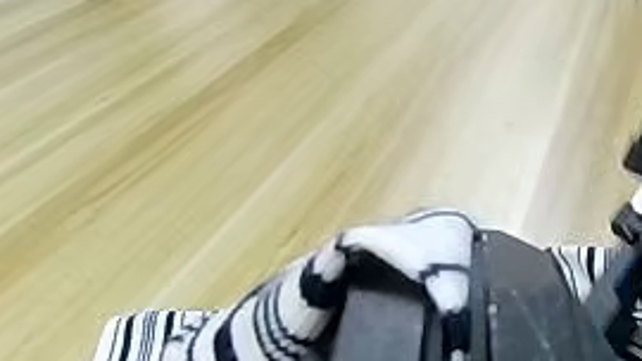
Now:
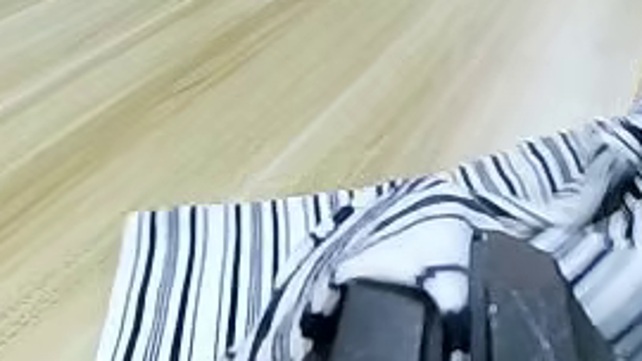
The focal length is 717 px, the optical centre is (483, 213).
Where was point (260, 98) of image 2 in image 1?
[175, 200]
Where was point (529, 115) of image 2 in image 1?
[441, 200]
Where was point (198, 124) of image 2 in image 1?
[110, 233]
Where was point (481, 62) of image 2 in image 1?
[396, 148]
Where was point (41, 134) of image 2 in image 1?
out of view
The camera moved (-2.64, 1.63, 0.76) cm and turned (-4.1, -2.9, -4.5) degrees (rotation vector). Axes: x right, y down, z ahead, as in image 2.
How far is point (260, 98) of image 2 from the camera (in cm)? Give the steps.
Match in image 1: (175, 200)
Lens distortion: small
Without the rotation = (175, 200) rotated by (4.1, 2.9, 4.5) degrees = (220, 127)
Shift in x = 220 − 260 = -40 px
Pixels from centre = 220 − 483 = -263 px
Depth = (focal length × move right − pixels from centre × move ahead) / shift = (717 × (-2.64) − (-263) × 0.76) / (-40) = (-1892.88 − (-199.88)) / (-40) = -1693 / (-40) = 42.3 cm
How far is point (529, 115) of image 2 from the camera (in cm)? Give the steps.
Match in image 1: (441, 200)
Lens distortion: small
Without the rotation = (441, 200) rotated by (4.1, 2.9, 4.5) degrees = (480, 147)
Shift in x = 480 − 529 = -49 px
Pixels from centre = 480 − 483 = -3 px
Depth = (focal length × move right − pixels from centre × move ahead) / shift = (717 × (-2.64) − (-3) × 0.76) / (-49) = (-1892.88 − (-2.28)) / (-49) = -1890.6 / (-49) = 38.6 cm
